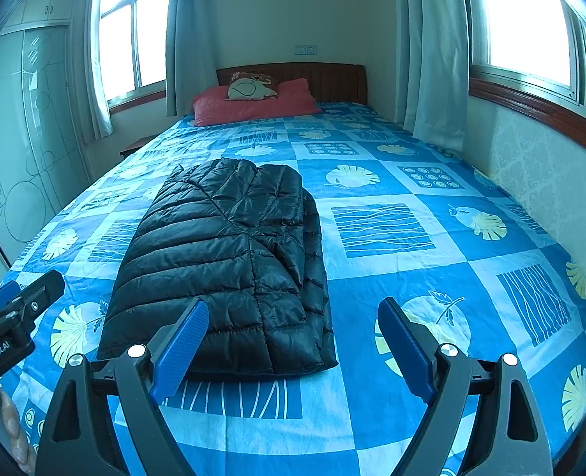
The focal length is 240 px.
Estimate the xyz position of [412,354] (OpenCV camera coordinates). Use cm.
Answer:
(4.4, 4.4, 7.4)

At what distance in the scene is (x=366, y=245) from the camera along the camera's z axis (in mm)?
367

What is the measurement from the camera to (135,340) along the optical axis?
166 millimetres

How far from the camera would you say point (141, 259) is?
0.752 ft

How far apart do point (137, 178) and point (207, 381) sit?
2.376ft

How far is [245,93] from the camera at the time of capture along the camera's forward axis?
4.339 ft

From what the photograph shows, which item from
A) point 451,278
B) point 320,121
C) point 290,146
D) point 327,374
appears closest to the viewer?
point 327,374

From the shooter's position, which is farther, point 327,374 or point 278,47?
point 278,47

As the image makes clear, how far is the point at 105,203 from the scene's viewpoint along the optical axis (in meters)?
0.53

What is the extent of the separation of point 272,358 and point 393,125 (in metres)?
1.30

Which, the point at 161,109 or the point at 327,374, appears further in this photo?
the point at 161,109

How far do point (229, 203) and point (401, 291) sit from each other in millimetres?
253

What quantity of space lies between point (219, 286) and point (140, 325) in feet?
0.28

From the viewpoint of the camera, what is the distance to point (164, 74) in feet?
5.06

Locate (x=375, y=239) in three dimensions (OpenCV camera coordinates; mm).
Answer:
(135, 3, 377)

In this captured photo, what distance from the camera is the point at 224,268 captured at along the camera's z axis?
0.20 metres

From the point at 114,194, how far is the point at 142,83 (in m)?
1.84

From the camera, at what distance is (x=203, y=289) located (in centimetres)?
18.9

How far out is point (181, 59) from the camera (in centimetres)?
129.8

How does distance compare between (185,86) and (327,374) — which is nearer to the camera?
(327,374)

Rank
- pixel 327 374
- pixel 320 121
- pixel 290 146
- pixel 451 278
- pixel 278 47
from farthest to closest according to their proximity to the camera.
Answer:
1. pixel 278 47
2. pixel 320 121
3. pixel 290 146
4. pixel 451 278
5. pixel 327 374

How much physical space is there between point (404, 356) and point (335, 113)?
1550 mm

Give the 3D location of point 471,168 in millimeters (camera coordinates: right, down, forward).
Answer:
(601, -235, 619)
